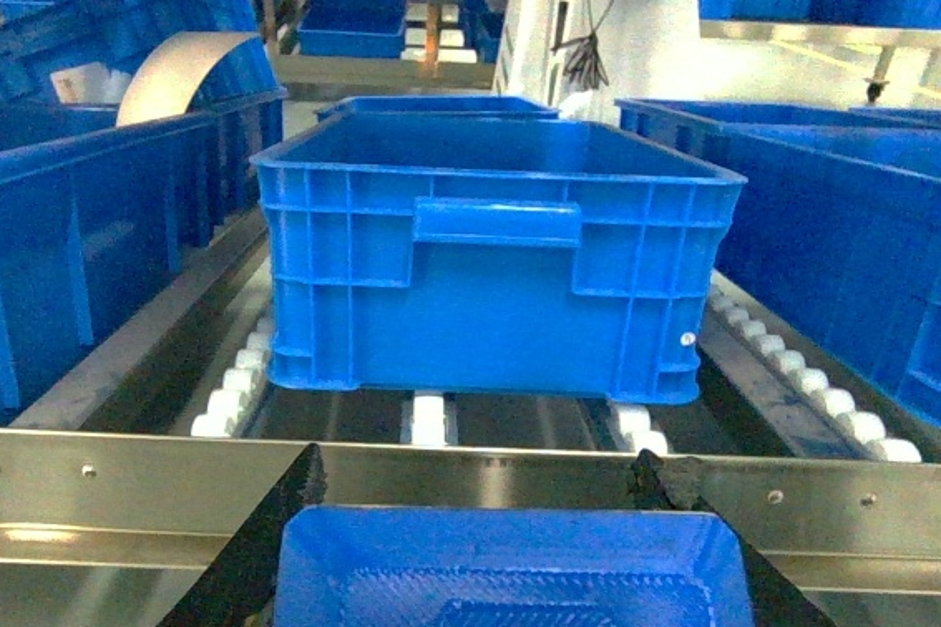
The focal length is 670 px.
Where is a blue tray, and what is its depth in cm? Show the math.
Location: (407, 607)
Endpoints: (276, 607), (749, 607)
Span in pixels = 749 - 276 = 473 px
Physical span ≈ 4.4 cm
Distance = focal length * physical span / span in pixels = 670 * 4.4 / 473 = 6.2 cm
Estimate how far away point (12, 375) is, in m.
0.42
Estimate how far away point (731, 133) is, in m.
0.77
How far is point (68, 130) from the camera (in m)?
0.78
